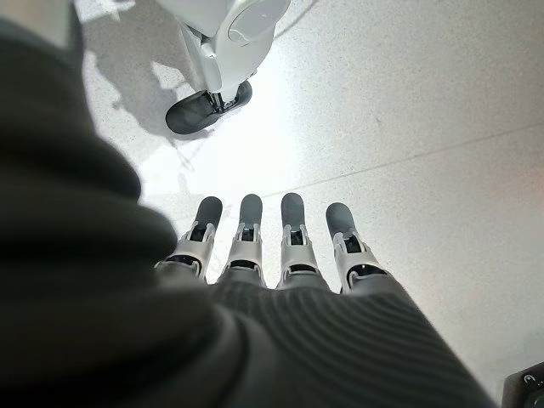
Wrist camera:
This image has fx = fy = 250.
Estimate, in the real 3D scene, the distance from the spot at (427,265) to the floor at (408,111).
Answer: About 39.5 cm.
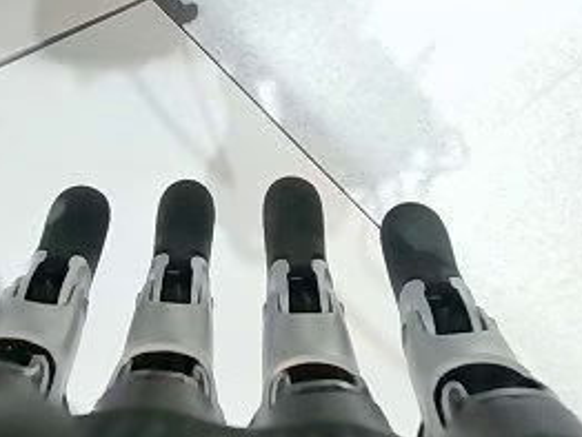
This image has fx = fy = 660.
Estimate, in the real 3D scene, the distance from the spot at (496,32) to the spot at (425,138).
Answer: About 10.6 cm.
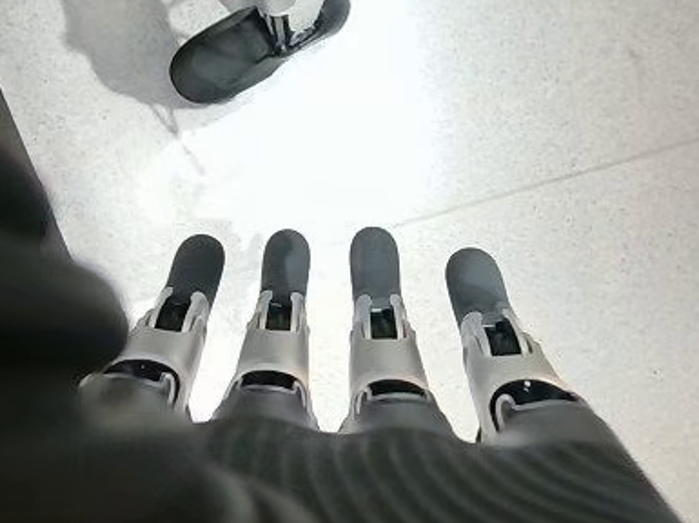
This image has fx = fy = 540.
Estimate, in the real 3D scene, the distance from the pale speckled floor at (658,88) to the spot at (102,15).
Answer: About 55.5 cm.
